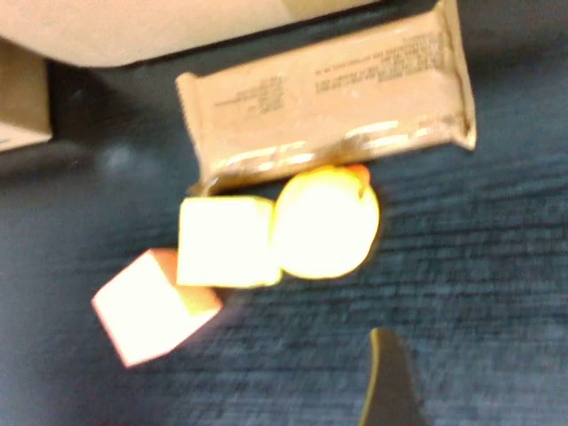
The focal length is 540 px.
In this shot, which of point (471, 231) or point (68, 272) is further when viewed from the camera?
point (68, 272)

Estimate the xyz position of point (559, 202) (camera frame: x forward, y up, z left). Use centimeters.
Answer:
(23.8, 1.0, -12.1)

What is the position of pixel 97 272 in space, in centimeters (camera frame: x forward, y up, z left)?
(30.1, -2.6, 10.3)

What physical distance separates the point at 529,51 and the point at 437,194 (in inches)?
2.99

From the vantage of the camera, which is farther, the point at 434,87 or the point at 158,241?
the point at 158,241

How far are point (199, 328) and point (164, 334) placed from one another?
0.116 feet

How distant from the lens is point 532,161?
24.1cm

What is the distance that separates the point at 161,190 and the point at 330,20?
4.92 inches

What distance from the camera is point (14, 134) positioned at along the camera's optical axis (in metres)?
0.30

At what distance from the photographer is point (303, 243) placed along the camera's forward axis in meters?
0.24

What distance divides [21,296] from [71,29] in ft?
0.51

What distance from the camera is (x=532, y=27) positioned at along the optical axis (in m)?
0.25

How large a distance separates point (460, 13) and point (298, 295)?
0.15 m

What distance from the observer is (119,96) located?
307 mm

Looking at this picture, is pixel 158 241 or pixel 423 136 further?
pixel 158 241

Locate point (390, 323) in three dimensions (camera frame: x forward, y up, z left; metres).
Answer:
(0.254, -0.046, -0.051)

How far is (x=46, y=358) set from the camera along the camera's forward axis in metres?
0.31

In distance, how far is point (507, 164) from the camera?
0.24 metres

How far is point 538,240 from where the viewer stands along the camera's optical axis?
0.784ft

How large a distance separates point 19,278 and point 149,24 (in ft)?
0.54

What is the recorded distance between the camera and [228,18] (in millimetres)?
257
